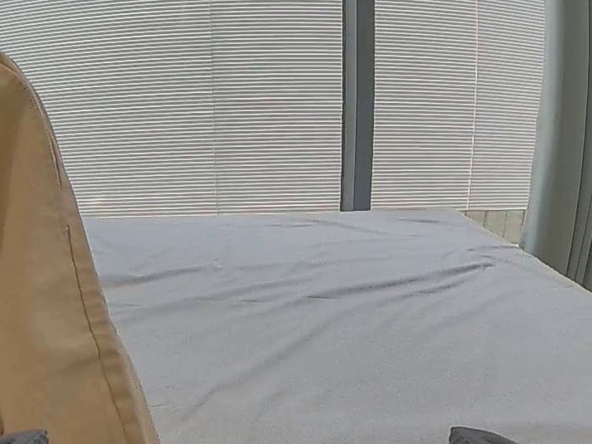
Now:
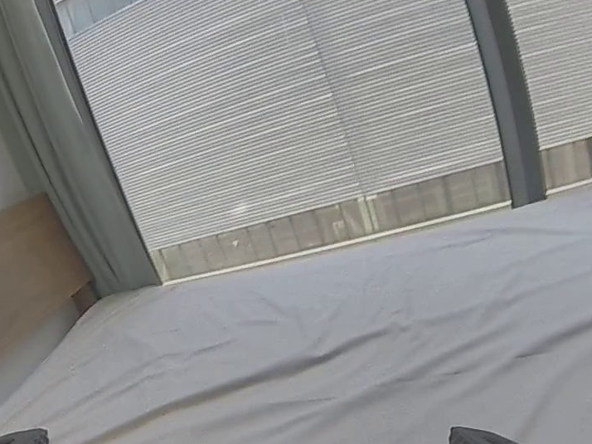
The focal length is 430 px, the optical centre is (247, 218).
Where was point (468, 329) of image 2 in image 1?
[272, 276]
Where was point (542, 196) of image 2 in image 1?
[363, 212]
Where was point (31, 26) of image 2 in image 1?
out of view
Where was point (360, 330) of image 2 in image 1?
[178, 265]
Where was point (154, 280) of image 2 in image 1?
out of view
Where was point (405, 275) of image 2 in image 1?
[230, 238]
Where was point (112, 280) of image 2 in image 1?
out of view
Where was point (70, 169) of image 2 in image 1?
out of view
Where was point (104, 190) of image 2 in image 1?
out of view
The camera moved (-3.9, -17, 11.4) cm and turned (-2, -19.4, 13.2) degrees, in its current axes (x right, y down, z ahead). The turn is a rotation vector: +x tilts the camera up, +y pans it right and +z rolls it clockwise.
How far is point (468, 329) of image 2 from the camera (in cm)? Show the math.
In image 1: (272, 276)
Lens distortion: too large to triangulate
Depth ≈ 75.8 cm
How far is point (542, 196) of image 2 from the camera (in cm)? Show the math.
In image 1: (363, 212)
Lens distortion: too large to triangulate
Depth ≈ 116.8 cm
